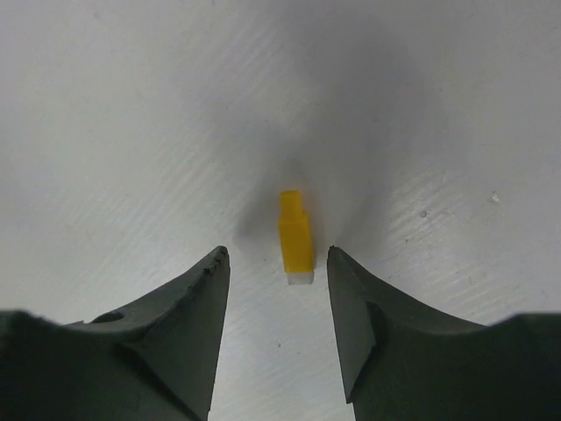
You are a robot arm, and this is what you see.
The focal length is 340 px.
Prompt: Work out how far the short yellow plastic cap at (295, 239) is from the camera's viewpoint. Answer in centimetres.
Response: Around 14.4 cm.

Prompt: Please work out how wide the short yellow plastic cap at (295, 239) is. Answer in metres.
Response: Around 0.013 m.

